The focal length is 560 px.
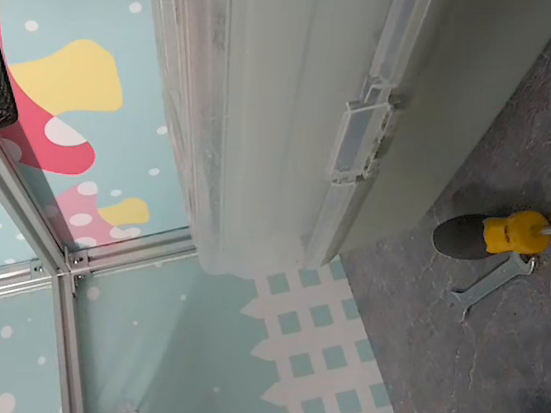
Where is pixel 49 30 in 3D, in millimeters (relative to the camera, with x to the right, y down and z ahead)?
(-213, -154, 489)

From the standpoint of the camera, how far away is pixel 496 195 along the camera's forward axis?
440 mm

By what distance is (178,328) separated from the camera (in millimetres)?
840

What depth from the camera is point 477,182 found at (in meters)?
0.459

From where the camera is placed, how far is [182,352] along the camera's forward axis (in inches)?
32.48

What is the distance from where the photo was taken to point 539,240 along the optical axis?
0.387 m

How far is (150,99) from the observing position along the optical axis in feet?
2.006

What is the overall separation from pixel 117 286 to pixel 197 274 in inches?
5.05

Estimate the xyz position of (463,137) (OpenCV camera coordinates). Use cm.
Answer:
(12.8, -4.6, 41.6)

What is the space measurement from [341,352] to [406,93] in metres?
0.576

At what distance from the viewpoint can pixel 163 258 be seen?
2.871 feet

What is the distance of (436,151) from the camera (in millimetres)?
416

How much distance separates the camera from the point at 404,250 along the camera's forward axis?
0.614 metres

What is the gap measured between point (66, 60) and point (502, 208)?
15.94 inches

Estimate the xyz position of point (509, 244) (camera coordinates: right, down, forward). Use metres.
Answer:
(0.150, 0.023, 0.397)

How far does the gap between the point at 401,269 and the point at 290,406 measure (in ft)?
0.950

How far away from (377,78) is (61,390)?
2.127 ft
